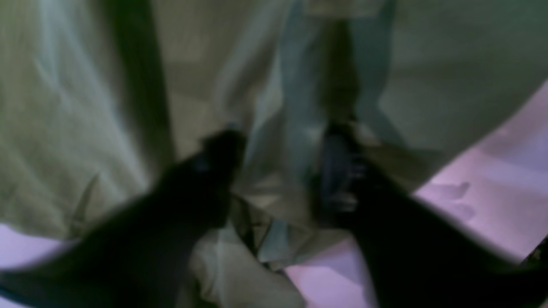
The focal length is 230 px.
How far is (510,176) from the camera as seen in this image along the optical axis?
13.1 centimetres

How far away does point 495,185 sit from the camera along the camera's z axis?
134 mm

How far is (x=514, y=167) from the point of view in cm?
12.8
